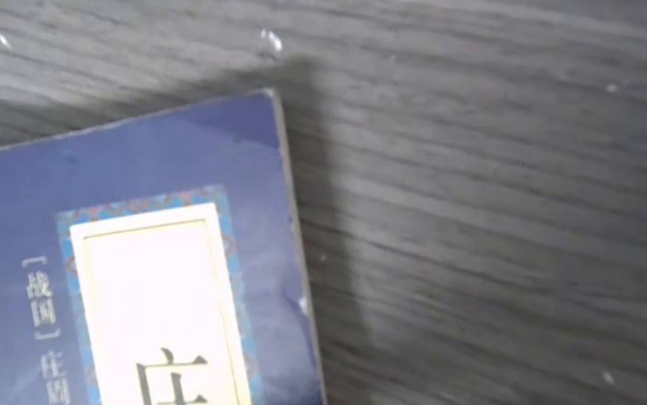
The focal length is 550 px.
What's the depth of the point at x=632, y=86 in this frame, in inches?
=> approximately 3 inches
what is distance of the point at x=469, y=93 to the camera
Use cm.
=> approximately 8 centimeters
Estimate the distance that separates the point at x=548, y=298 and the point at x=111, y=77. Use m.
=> approximately 0.08 meters
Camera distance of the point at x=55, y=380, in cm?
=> approximately 9 centimeters
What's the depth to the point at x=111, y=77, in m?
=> approximately 0.10 meters
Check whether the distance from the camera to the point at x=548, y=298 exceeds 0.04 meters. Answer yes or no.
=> yes
